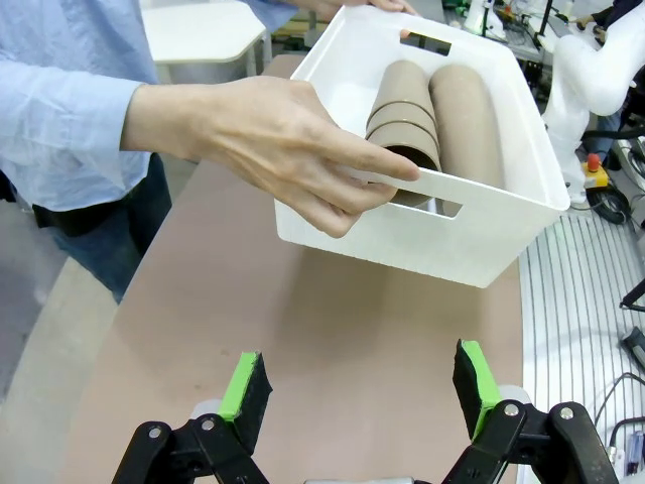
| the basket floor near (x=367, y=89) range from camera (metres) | 0.499 |
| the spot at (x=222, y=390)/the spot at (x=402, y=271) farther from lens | spot at (x=402, y=271) |
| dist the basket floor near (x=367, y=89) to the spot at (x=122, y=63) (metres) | 0.372 |
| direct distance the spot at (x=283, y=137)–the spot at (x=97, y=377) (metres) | 0.454 |
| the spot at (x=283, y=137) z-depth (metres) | 0.202 |
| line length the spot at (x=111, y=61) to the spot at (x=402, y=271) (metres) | 0.539 |
